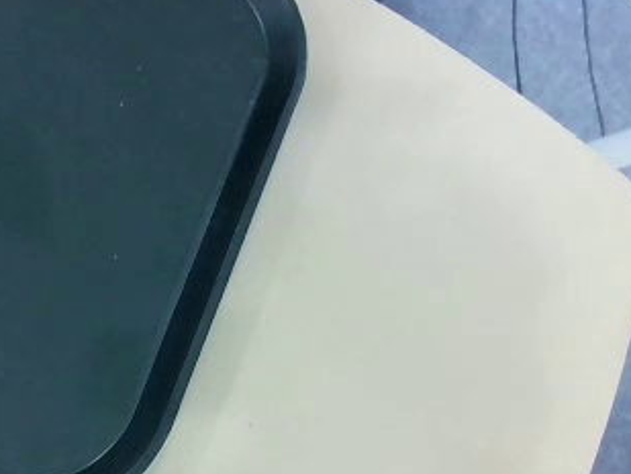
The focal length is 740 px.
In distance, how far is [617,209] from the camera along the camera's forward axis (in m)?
0.412

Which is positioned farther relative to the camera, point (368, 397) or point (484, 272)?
point (484, 272)

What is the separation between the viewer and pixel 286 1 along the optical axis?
0.332 meters

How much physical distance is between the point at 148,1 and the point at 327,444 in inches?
8.38

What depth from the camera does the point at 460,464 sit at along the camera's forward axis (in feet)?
1.134

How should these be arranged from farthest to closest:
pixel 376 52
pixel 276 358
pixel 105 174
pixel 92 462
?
pixel 376 52
pixel 276 358
pixel 105 174
pixel 92 462

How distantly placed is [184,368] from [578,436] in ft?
0.740

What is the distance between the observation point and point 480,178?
0.373 metres

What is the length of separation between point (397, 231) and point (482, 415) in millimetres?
100

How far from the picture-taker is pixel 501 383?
0.361 metres

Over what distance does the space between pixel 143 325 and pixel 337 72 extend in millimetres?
152

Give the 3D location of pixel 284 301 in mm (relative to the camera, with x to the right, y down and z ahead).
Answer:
(-13, 28, 321)

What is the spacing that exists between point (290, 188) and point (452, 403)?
0.419 feet

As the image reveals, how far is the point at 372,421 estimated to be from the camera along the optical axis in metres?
0.330

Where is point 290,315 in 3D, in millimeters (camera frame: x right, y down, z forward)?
(-10, 34, 322)

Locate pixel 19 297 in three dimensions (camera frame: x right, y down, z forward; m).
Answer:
(-0.116, 0.022, 0.274)

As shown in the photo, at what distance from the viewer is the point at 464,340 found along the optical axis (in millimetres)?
355

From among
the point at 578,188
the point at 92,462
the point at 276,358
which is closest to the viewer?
the point at 92,462

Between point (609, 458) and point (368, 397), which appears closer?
point (368, 397)

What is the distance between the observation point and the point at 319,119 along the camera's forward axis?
342 millimetres

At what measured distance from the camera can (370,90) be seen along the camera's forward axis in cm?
35.5

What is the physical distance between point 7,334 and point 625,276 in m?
0.333

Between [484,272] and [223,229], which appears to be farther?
[484,272]
